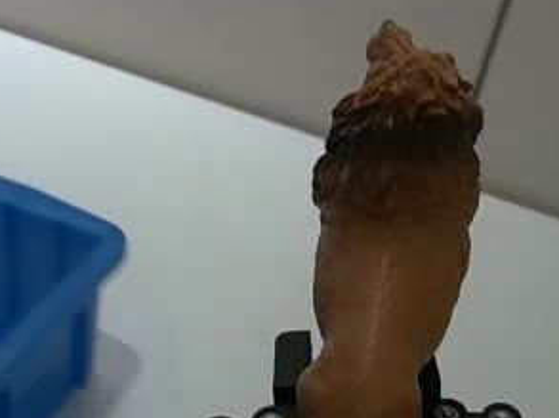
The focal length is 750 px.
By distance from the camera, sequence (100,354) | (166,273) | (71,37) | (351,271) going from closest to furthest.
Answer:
(351,271), (100,354), (166,273), (71,37)

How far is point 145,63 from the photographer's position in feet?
1.896

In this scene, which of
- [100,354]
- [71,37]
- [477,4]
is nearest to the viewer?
[100,354]

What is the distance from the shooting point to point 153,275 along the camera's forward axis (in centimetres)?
40.0

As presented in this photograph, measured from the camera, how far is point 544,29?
0.456 metres

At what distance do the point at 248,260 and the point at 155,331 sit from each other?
0.241ft

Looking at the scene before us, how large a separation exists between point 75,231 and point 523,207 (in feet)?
1.090

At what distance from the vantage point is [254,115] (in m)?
0.568

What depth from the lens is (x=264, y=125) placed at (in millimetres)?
538

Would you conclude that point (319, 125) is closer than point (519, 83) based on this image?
No

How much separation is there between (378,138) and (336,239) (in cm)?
2.2

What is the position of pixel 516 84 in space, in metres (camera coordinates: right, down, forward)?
(0.155, -0.081, 0.481)

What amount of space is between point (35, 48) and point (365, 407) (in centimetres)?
50.6

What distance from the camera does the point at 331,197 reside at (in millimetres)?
157

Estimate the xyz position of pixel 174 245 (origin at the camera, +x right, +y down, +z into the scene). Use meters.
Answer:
(-0.057, 0.020, 0.422)

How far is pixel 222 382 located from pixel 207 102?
0.257 metres

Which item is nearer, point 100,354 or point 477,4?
point 100,354

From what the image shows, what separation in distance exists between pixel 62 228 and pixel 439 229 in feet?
0.659

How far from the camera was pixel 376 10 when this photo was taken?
0.491 metres

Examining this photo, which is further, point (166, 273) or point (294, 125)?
point (294, 125)

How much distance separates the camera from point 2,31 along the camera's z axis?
1.927 ft

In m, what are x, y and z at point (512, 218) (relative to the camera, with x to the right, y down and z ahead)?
(0.154, 0.006, 0.488)

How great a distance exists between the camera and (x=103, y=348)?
35.5 cm
